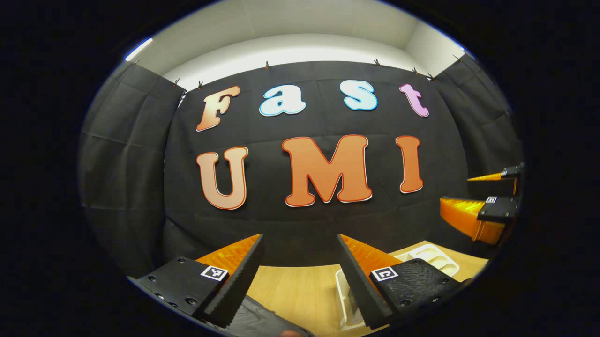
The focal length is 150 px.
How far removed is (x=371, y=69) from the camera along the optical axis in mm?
652

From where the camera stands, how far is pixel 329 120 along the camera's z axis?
0.64 metres

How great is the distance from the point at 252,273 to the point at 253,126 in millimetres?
692

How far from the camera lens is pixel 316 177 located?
0.62 meters

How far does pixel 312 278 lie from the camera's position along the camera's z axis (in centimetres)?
50.4

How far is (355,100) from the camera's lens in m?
0.64

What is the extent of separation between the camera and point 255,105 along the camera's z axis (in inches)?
26.54

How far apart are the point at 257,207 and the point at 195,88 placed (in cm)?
104.6

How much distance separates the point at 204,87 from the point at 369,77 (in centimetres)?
108.0

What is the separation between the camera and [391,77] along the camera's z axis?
25.19 inches

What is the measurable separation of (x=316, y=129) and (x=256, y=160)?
1.011 ft

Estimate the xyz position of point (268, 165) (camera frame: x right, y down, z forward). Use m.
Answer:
(-0.133, -0.030, 0.641)

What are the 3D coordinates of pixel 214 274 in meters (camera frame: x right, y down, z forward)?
(-0.045, 0.063, 0.053)

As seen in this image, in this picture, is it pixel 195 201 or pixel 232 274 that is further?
pixel 195 201

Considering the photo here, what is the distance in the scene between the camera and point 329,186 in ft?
2.01

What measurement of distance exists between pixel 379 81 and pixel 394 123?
32.8 cm

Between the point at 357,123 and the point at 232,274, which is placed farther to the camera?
the point at 357,123

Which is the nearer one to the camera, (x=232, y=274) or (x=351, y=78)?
(x=232, y=274)

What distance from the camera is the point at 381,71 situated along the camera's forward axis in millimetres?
647

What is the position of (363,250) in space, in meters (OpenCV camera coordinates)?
(0.052, 0.073, 0.098)

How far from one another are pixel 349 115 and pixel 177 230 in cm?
125.9
